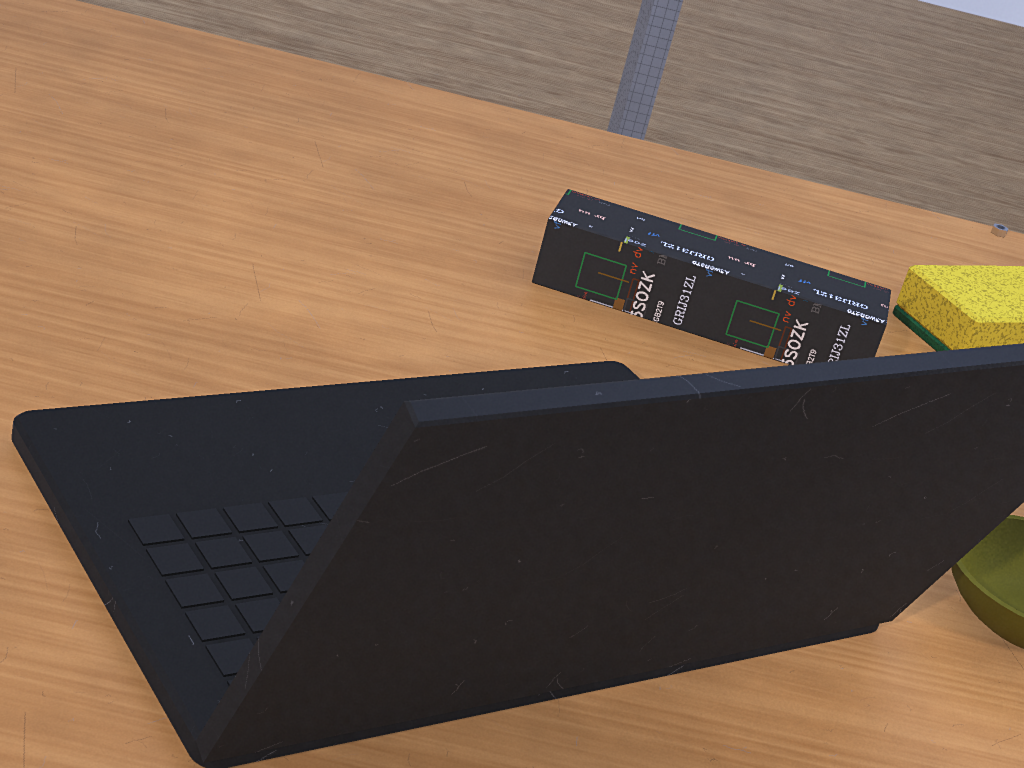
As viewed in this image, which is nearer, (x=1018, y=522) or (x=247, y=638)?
(x=247, y=638)

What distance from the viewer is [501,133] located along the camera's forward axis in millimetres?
1134

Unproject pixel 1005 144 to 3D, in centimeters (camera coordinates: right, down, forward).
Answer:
(117.5, -57.0, 422.5)

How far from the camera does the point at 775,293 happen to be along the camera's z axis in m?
0.92

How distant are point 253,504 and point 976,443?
272 millimetres

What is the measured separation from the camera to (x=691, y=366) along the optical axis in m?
0.91

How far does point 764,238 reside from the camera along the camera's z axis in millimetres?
1080

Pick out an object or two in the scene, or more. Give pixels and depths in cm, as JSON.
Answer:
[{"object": "laptop", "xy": [515, 530], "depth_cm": 50.6}]

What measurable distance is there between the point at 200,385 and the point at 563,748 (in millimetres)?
254

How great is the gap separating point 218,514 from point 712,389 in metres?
0.26

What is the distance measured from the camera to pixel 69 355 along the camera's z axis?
2.541ft

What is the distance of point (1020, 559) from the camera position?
2.576 ft

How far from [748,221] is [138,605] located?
584 mm

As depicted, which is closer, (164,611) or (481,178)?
(164,611)

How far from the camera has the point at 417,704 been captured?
593 mm

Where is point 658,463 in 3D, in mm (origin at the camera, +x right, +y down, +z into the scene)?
(42, 23, 505)

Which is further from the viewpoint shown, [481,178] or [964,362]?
[481,178]

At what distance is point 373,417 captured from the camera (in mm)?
764
